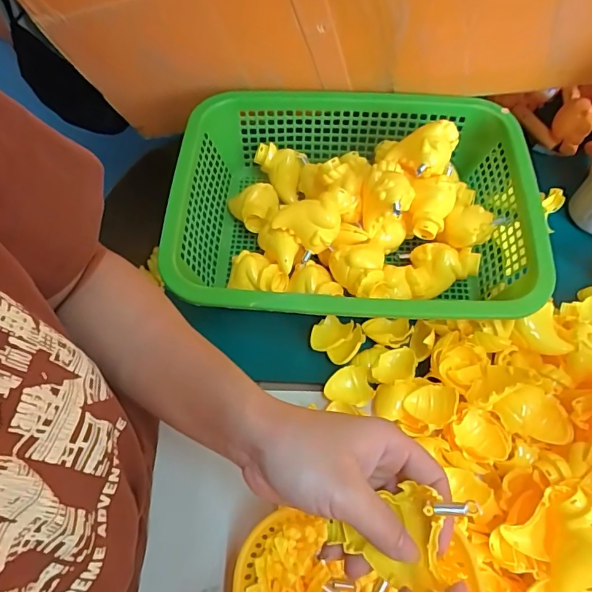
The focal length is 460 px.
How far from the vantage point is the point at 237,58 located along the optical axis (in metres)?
0.487

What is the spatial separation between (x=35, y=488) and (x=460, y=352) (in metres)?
0.349

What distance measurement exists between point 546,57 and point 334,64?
0.206 metres

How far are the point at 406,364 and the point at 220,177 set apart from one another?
0.295m

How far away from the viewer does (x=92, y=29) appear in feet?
1.526

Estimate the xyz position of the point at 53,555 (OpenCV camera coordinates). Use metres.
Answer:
(-0.124, 0.133, 0.235)

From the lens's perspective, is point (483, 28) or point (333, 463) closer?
point (333, 463)

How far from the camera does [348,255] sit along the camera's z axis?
43.1cm

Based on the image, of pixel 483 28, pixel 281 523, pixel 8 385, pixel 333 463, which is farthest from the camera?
pixel 483 28

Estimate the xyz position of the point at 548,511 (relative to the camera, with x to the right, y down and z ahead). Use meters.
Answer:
(0.179, 0.154, 0.328)

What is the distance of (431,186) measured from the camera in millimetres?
464

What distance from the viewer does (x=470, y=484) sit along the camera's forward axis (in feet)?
1.244

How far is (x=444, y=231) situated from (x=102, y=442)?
36.6cm

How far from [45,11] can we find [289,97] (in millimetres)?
253

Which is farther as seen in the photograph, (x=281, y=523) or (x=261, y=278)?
(x=261, y=278)

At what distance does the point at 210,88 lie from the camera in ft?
1.685

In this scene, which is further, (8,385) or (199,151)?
(199,151)

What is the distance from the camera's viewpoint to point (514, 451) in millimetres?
388

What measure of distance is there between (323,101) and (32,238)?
1.161 ft

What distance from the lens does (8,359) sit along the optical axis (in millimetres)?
214

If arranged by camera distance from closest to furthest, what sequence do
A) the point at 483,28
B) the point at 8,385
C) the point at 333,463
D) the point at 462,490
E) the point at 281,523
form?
1. the point at 8,385
2. the point at 333,463
3. the point at 281,523
4. the point at 462,490
5. the point at 483,28

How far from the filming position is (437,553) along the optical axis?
0.801ft

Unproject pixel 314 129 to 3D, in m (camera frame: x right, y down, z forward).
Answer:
(0.021, -0.194, 0.535)
